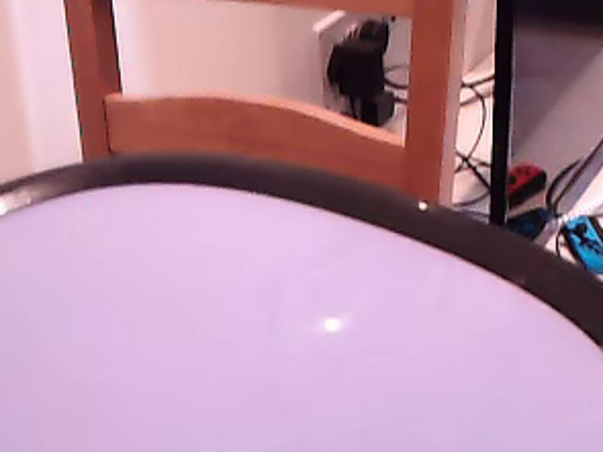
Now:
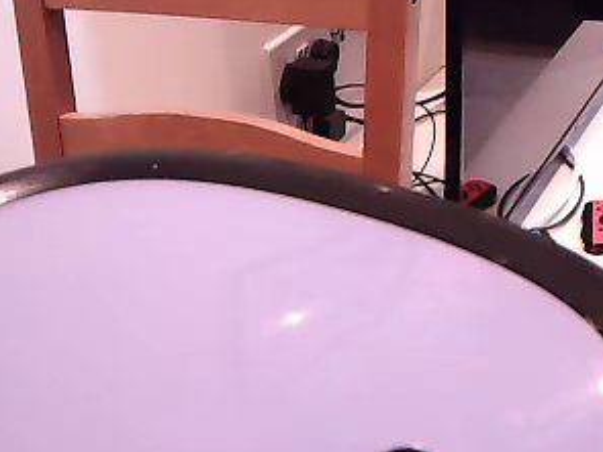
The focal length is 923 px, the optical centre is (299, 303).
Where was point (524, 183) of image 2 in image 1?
[575, 168]
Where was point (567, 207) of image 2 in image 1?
out of view
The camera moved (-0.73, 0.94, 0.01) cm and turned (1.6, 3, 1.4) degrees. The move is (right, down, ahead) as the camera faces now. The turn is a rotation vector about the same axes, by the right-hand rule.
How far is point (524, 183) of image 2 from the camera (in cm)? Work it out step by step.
In image 1: (575, 168)
Lens distortion: small
Without the rotation = (575, 168) rotated by (-1.6, -3, -1.4) degrees = (519, 190)
Shift in y = 190 − 183 = 7 px, too small to triangulate
Depth ≈ 105.0 cm
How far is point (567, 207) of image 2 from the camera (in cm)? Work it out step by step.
In image 1: out of view, so can't triangulate
Depth ≈ 102.1 cm
